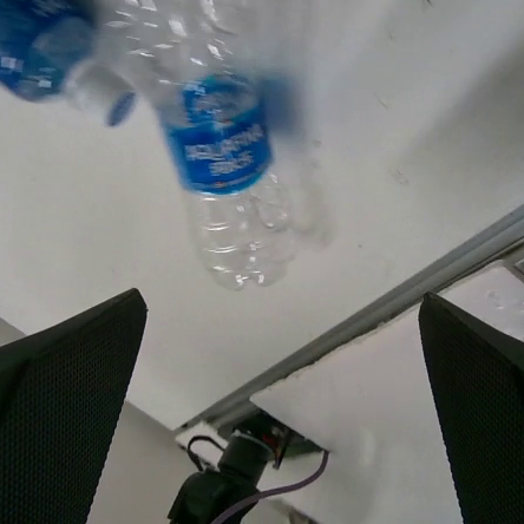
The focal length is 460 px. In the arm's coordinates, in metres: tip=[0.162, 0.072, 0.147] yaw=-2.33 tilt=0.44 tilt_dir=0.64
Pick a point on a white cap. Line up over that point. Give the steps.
White cap: pixel (95, 87)
Spot straight below the gripper: (402, 103)
Offset right in the picture: about -0.166 m
Offset up in the picture: about -0.007 m (measured in the arm's xy plane; from this camera angle, the point appears above the landing spot)
Picture right, in the arm's axes = (cos(yaw), sin(yaw)) = (cos(-2.33), sin(-2.33)) = (-0.688, -0.725)
Picture up, in the arm's axes = (-sin(yaw), cos(yaw)) = (0.725, -0.688)
Move = offset right * picture right + offset up * picture up = -0.166 * (-0.688, -0.725) + (-0.007) * (0.725, -0.688) = (0.109, 0.125) m
Goal = tip + move = (0.162, 0.072) + (0.109, 0.125) = (0.271, 0.197) m
Length of the move = sqrt(0.109^2 + 0.125^2) = 0.166 m
Lined up before moving (within 0.02 m)? 0.166 >= 0.02, so no
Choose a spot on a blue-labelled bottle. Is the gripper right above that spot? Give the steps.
Blue-labelled bottle: pixel (6, 21)
Spot straight below the gripper: (402, 103)
Offset right in the picture: about -0.203 m
Offset up in the picture: about 0.027 m
Picture right, in the arm's axes = (cos(yaw), sin(yaw)) = (cos(-2.33), sin(-2.33)) = (-0.688, -0.725)
Picture up, in the arm's axes = (-sin(yaw), cos(yaw)) = (0.725, -0.688)
Move = offset right * picture right + offset up * picture up = -0.203 * (-0.688, -0.725) + 0.027 * (0.725, -0.688) = (0.159, 0.129) m
Goal = tip + move = (0.162, 0.072) + (0.159, 0.129) = (0.321, 0.201) m
Length of the move = sqrt(0.159^2 + 0.129^2) = 0.205 m
Lined up (within 0.02 m)? 0.205 >= 0.02, so no
